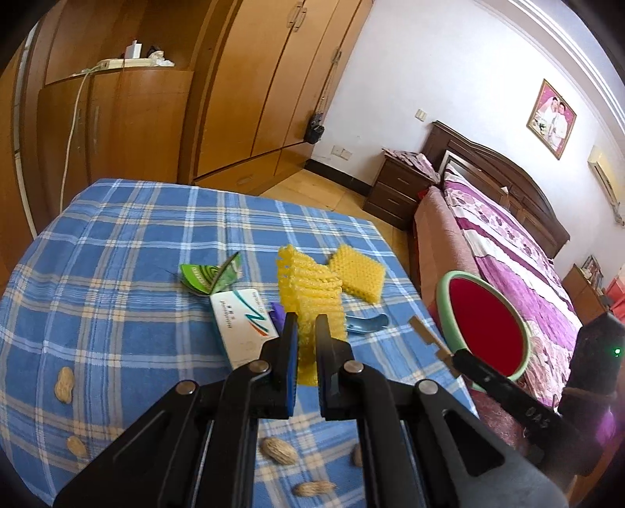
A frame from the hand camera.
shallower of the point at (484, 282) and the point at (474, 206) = the point at (484, 282)
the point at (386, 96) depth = 1.66 meters
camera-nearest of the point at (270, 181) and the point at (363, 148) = the point at (270, 181)
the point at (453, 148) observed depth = 1.67 meters
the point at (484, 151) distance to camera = 1.56 meters
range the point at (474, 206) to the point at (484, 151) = 0.67 meters
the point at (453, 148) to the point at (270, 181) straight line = 1.60 meters
